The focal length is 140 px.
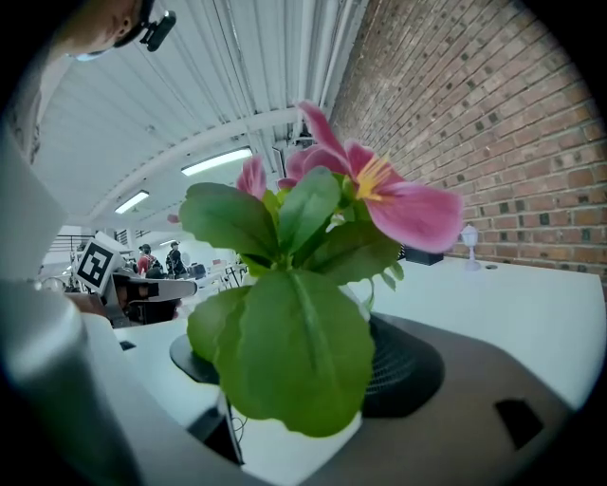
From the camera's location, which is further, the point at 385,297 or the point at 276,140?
the point at 276,140

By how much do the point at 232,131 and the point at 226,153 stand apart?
13.69 inches

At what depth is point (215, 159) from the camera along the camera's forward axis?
1.878m

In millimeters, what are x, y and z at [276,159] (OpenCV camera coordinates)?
(-552, -1652, 2681)

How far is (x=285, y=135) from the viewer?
2.298 metres

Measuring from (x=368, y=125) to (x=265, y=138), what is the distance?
196.9 cm

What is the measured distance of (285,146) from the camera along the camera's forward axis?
231.4cm

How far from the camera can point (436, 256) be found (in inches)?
24.05

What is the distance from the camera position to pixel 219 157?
6.071 feet

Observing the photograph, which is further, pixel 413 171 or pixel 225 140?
pixel 225 140

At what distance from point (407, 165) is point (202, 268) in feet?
10.111

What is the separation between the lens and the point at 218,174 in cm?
296.7

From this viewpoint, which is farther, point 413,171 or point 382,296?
point 413,171

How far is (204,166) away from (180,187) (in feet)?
5.534

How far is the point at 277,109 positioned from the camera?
166.7 centimetres

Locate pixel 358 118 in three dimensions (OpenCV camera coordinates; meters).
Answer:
(0.526, -1.160, 1.061)

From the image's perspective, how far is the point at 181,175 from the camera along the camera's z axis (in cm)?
237.8

